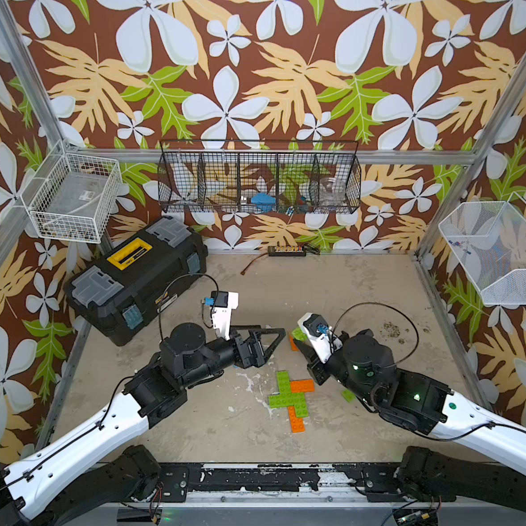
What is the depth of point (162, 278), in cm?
96.3
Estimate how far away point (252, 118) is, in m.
0.88
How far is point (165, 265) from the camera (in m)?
0.97
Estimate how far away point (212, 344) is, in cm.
60.1
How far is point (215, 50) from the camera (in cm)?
75.9
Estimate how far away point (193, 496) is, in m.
0.75
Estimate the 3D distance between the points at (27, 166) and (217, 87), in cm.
51.1
